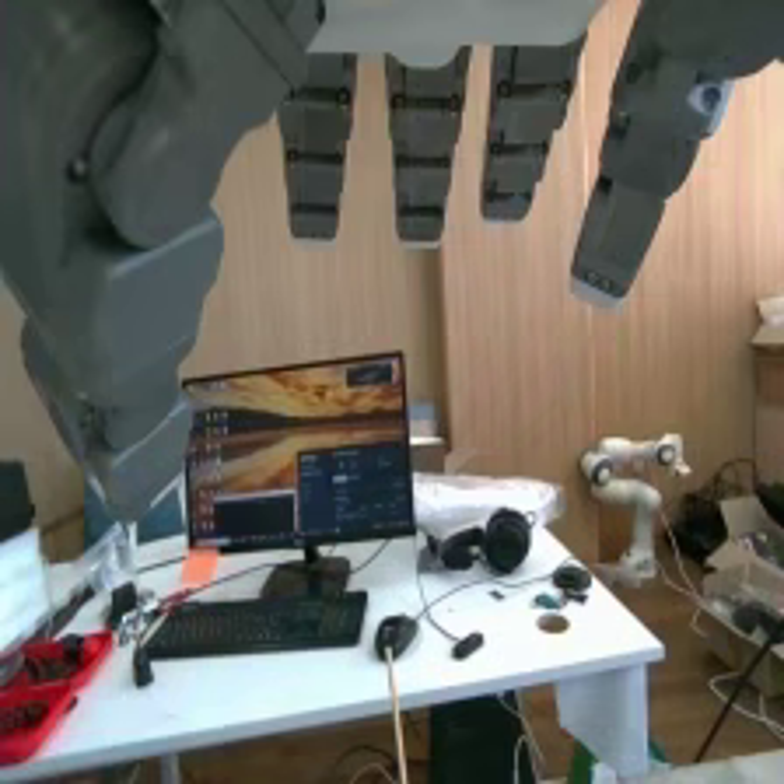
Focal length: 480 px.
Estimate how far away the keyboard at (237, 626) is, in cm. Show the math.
Actual size ≈ 42.6 cm
Edge pixels: (158, 632), (360, 619)
Apparent size = √((360 − 158)² + (632 − 619)²) = 202 px
Depth = focal length × actual size / apparent size = 480 × 42.6 / 202 = 101.2 cm
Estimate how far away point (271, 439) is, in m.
1.144
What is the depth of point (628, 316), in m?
2.916
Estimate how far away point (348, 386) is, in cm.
113.8
